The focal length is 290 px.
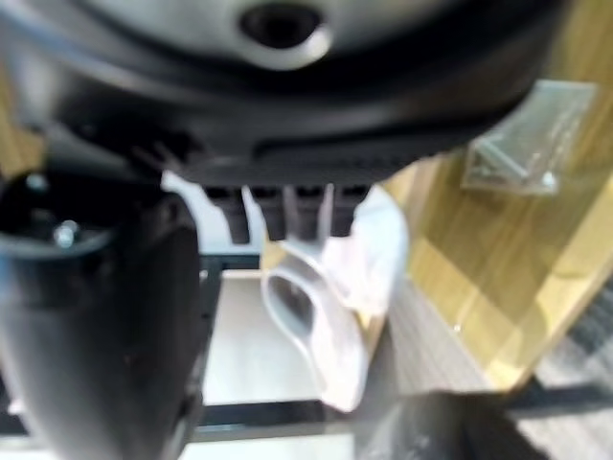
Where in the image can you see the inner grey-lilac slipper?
[321,315]

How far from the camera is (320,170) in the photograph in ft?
0.229

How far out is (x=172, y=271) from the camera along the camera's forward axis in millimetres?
74

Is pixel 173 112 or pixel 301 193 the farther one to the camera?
pixel 301 193

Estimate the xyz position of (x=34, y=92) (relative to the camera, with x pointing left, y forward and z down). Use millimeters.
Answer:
(46, 48, -25)

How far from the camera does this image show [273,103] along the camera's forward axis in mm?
50

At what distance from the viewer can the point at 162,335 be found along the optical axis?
0.245ft

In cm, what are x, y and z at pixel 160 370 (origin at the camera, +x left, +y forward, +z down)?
(3.9, 7.7, 3.5)

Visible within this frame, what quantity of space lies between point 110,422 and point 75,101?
7.4 cm

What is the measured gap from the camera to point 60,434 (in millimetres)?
70

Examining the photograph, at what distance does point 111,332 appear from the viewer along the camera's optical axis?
6.3cm

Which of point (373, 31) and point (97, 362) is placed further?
point (97, 362)

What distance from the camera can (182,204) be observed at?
74 mm

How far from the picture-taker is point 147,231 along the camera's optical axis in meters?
0.065

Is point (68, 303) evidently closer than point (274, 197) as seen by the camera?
Yes

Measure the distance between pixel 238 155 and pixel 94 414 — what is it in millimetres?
71

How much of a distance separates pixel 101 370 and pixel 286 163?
0.063m

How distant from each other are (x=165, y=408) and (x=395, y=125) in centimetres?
9.5
